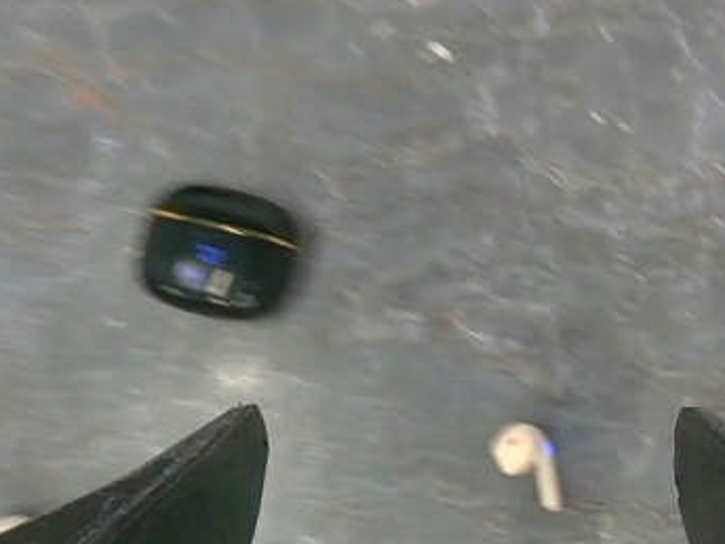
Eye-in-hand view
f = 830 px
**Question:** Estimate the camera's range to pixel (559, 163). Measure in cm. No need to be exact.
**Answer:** The range from the camera to pixel (559, 163) is 30 cm.

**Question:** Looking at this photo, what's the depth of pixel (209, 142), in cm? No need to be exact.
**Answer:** The camera is separated from pixel (209, 142) by 32 cm.

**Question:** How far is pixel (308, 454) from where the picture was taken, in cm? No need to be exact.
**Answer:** Relative to the camera, pixel (308, 454) sits at a depth of 29 cm.

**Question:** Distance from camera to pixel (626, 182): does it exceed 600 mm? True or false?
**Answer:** False

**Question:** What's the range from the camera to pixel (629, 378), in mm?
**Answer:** Pixel (629, 378) appears at a camera distance of 279 mm.

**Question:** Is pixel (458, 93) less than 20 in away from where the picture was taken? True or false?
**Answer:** True

